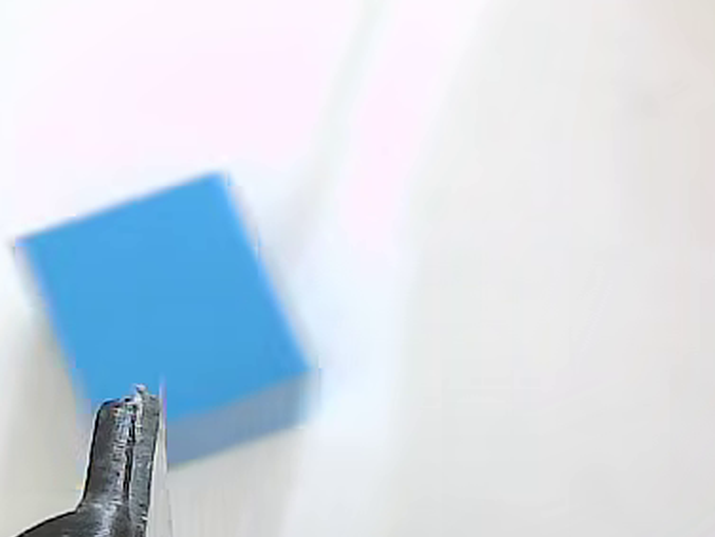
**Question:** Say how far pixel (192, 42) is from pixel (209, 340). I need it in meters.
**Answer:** 0.114 meters

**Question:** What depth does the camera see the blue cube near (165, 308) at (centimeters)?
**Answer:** 27.7 centimeters

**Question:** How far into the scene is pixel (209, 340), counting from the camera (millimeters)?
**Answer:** 275 millimeters

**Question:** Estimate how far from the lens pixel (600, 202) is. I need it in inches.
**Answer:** 13.9 inches

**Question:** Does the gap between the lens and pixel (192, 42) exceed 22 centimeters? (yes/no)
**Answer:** yes

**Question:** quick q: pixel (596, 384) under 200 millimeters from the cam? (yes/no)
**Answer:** no

